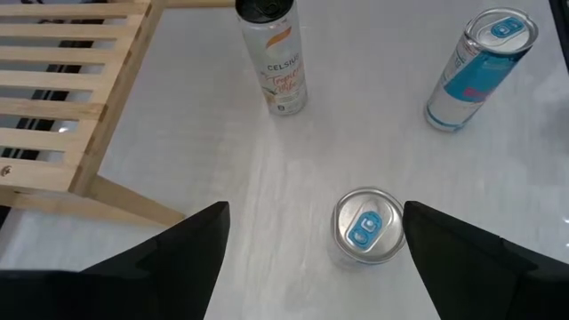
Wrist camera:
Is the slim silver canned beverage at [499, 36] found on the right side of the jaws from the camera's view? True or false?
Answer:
true
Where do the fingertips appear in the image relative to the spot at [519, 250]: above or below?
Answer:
above
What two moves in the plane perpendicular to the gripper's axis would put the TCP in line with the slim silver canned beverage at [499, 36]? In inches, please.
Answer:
right by 6.5in; up by 2.9in
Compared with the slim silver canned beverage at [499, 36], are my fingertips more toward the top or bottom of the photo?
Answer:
bottom
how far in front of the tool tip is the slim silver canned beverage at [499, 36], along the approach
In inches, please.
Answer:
~6.4in
